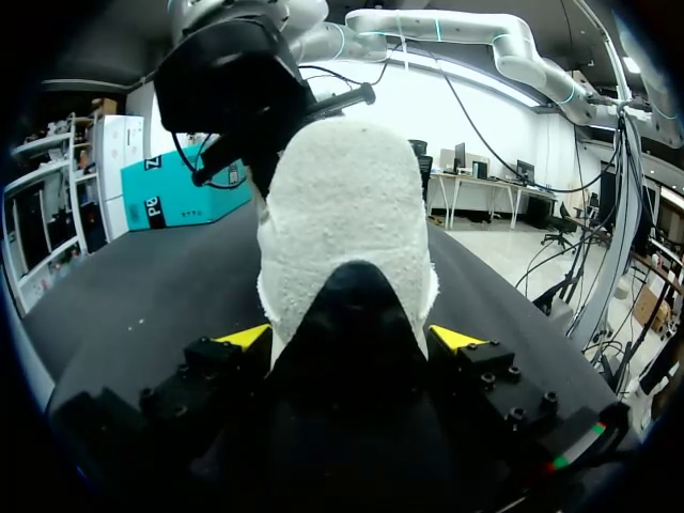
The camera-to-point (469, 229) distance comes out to 288.7 cm.
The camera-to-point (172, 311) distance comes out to 14.2 cm.
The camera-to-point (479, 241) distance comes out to 245.6 cm.
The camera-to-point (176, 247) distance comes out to 27.1 cm.
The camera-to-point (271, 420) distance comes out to 7.7 cm.
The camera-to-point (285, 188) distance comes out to 6.7 cm.
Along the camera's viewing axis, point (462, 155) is 273.1 cm out.
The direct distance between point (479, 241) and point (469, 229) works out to 48.6 cm.
